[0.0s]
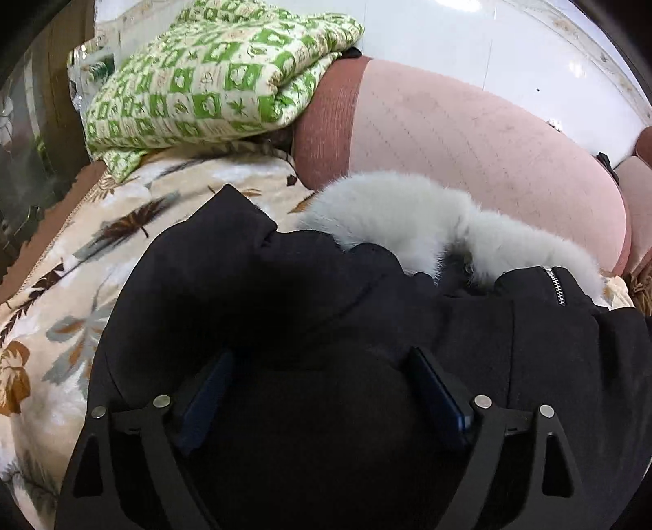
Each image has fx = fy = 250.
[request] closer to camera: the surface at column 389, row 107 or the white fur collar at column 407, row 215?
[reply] the white fur collar at column 407, row 215
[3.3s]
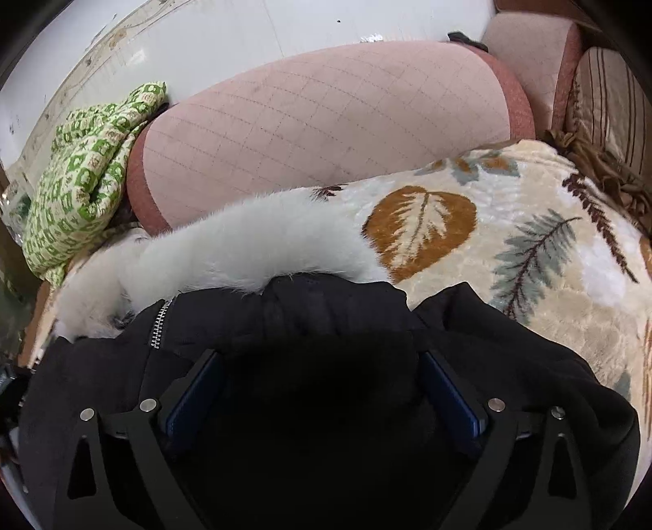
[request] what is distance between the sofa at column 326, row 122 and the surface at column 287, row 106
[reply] 0.061 m
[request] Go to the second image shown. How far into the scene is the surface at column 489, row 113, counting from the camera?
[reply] 0.264 m
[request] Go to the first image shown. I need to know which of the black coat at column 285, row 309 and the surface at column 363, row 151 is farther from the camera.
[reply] the surface at column 363, row 151
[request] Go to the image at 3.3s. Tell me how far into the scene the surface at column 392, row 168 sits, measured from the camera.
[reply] 0.331 m
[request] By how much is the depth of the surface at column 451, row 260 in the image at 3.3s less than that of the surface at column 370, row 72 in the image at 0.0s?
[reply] 0.080 m
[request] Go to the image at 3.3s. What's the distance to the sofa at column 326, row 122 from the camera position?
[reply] 0.296 m
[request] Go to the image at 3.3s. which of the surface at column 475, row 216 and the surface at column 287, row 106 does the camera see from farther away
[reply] the surface at column 287, row 106
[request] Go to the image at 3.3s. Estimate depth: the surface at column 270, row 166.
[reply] 0.328 m
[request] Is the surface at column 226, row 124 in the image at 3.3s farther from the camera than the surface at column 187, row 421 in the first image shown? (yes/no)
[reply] yes
